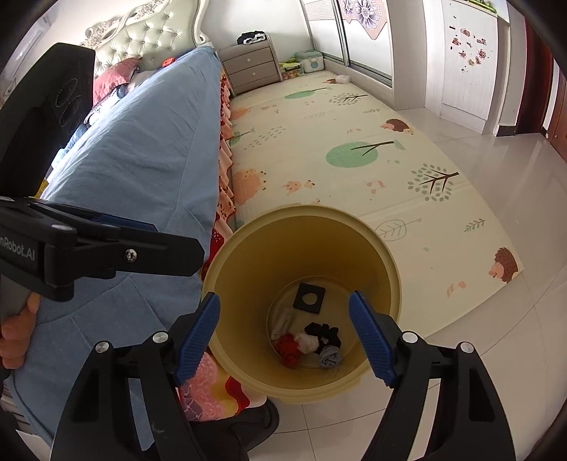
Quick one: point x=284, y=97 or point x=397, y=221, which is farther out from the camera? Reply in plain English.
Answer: Farther: point x=284, y=97
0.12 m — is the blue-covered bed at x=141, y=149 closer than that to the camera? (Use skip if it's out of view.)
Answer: no
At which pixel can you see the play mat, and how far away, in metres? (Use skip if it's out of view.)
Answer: x=336, y=142, 0.835 m
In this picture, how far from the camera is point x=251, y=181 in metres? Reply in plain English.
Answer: Around 0.817 m.
